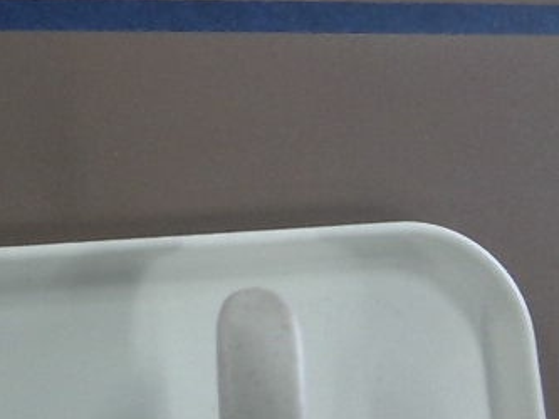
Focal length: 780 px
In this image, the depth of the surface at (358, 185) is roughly 225 millimetres.
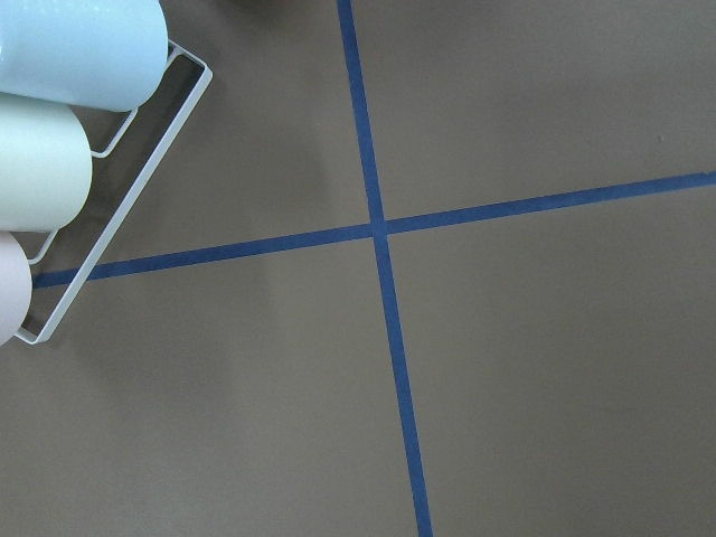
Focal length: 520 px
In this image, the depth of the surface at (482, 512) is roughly 365 millimetres.
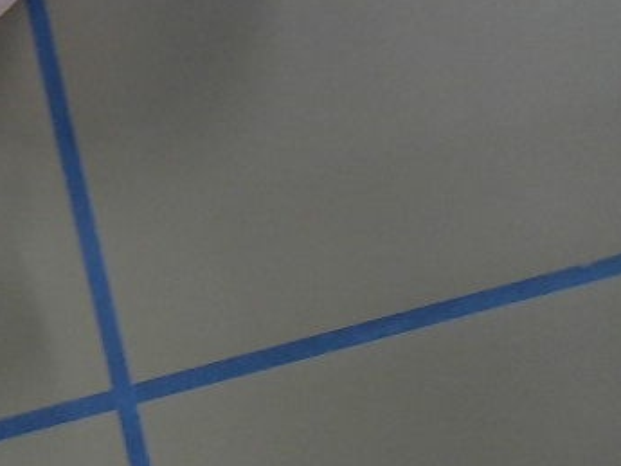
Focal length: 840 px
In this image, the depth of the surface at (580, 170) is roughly 433 millimetres.
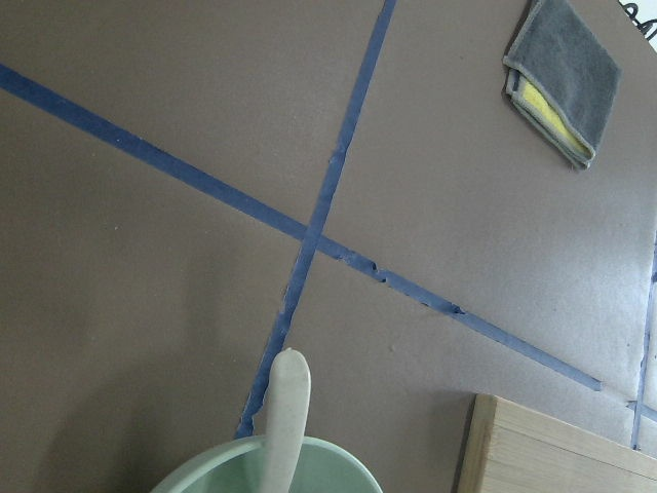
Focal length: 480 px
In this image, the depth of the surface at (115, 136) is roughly 228 millimetres.
